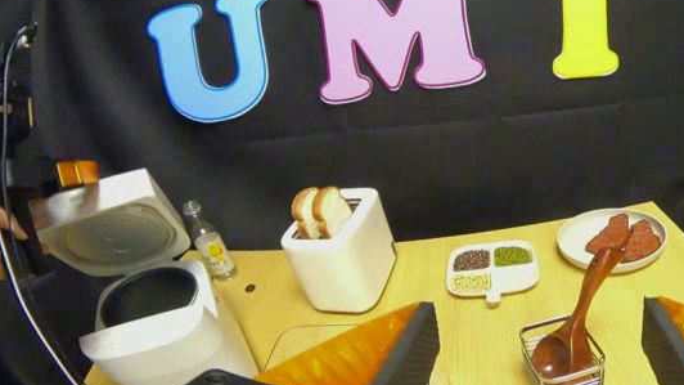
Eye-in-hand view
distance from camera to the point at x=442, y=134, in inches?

33.7 in

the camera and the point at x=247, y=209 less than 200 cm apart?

yes

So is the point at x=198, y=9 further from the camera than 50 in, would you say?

no

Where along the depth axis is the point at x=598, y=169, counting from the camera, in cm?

81.8 cm

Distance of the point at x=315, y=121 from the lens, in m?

0.904 m

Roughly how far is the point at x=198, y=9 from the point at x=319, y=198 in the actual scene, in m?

0.596 m

